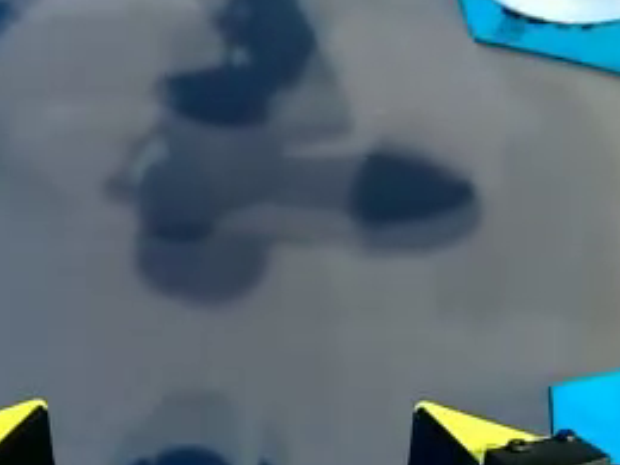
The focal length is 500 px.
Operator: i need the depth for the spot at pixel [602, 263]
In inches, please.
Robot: Somewhere near 19.6 in.
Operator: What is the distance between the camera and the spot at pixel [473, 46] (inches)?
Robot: About 22.4 in.
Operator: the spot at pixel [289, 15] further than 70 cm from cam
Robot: No
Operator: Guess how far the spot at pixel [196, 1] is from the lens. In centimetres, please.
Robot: Its depth is about 51.3 cm.
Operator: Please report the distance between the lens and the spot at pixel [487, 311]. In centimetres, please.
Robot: Roughly 44.8 cm from the viewpoint.
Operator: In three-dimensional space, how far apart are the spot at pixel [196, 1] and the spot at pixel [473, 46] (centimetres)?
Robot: Around 33.5 cm.
